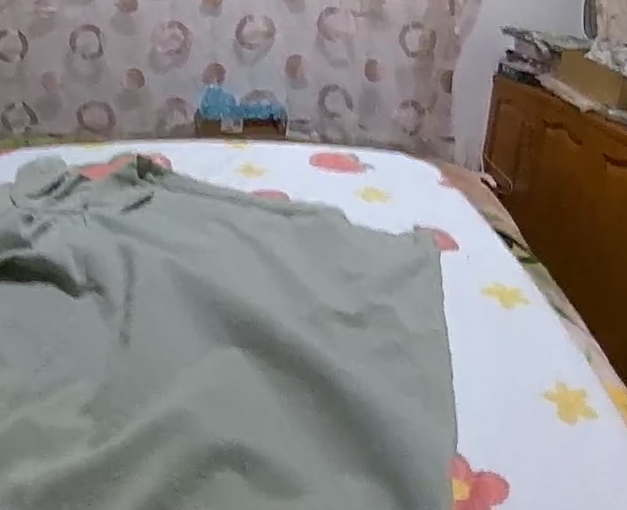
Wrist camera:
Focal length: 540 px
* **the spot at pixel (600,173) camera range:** 1.52 m
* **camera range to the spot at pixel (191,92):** 2.15 m
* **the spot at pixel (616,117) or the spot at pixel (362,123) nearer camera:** the spot at pixel (616,117)
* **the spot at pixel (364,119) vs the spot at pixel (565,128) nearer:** the spot at pixel (565,128)
